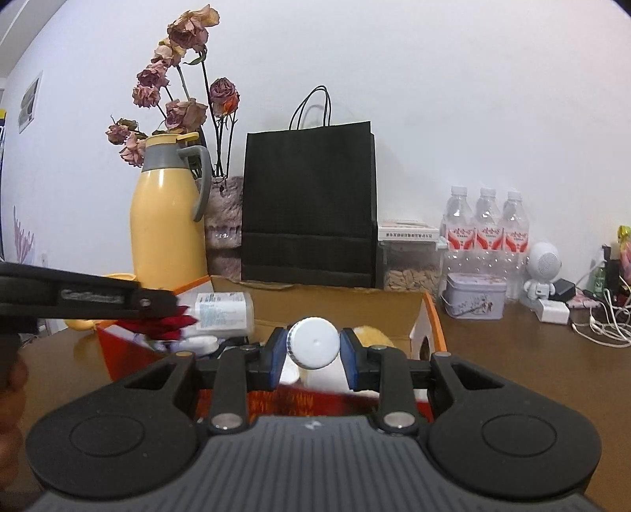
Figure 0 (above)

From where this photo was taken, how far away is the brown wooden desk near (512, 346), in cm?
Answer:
33.7
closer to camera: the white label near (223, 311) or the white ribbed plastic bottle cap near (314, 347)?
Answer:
white ribbed plastic bottle cap
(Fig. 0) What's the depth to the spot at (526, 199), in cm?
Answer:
49.5
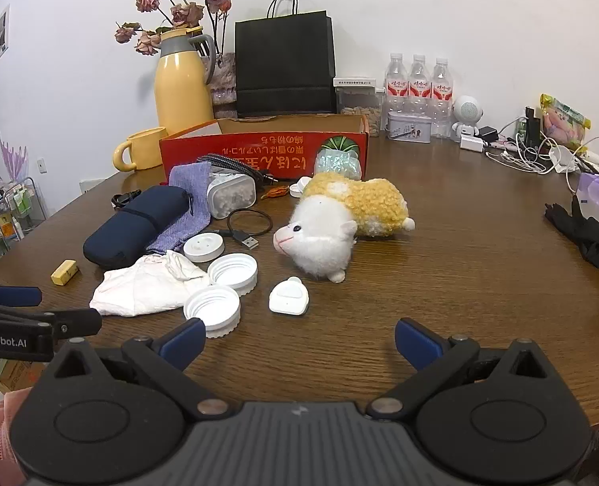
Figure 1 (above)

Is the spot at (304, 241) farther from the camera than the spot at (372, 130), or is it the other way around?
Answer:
spot at (372, 130)
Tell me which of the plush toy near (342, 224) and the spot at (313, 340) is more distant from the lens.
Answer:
plush toy near (342, 224)
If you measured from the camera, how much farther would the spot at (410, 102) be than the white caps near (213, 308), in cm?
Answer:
47.6
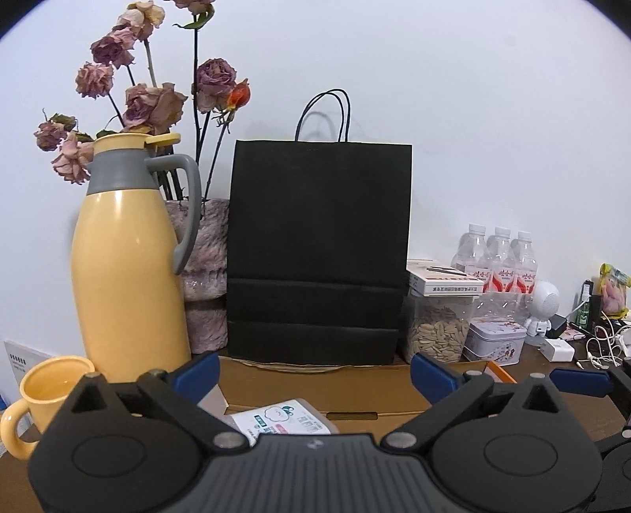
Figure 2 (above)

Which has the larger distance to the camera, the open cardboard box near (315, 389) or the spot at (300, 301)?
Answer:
spot at (300, 301)
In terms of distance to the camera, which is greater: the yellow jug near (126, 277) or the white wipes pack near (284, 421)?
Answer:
yellow jug
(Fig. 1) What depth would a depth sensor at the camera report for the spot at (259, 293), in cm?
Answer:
23.4
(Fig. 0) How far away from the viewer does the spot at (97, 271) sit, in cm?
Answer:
90.1
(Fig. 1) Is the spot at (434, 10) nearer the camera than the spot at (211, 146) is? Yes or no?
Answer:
No.
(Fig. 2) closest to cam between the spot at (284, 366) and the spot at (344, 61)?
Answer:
spot at (284, 366)
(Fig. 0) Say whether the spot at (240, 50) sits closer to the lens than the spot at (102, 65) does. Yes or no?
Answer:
Yes.
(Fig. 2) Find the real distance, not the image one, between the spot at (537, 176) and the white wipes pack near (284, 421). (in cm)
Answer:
65.9
